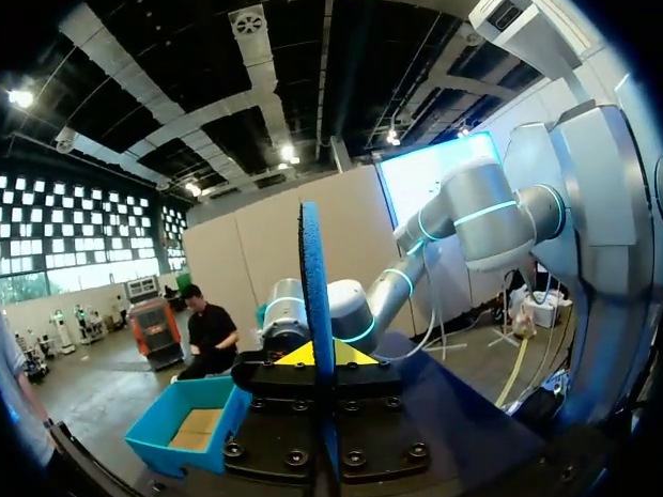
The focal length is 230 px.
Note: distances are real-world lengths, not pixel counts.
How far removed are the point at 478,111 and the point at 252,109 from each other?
280.72 inches

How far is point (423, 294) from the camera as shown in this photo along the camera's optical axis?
2.16 metres

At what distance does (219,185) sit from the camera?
7.32 meters

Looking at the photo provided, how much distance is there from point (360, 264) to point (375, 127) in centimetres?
600.6

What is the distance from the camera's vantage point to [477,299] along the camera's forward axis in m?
2.24

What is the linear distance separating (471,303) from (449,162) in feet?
5.42

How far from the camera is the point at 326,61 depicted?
362.3 cm

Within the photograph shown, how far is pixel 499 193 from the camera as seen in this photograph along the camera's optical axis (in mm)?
260

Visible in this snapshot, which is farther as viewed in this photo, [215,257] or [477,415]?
[215,257]

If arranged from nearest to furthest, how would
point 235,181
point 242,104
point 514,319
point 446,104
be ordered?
point 514,319
point 242,104
point 446,104
point 235,181

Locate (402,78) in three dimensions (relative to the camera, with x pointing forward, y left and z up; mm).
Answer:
(4365, -1820, 4355)

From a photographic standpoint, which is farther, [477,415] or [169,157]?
[169,157]

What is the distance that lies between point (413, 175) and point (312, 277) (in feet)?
6.17

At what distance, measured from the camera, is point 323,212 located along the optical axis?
2188mm

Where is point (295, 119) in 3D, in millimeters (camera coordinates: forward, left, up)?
(5496, 983, 3597)

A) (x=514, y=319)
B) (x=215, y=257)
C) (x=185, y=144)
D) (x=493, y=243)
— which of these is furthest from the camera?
(x=185, y=144)

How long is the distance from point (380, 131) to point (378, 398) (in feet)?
26.35

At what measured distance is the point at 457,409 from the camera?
39.5cm

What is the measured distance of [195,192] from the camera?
7.03m

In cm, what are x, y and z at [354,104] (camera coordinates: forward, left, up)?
(529.3, -63.8, 397.5)

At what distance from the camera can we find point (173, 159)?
5162 millimetres

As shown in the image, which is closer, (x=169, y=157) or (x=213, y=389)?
(x=213, y=389)

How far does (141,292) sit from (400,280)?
3.63 meters
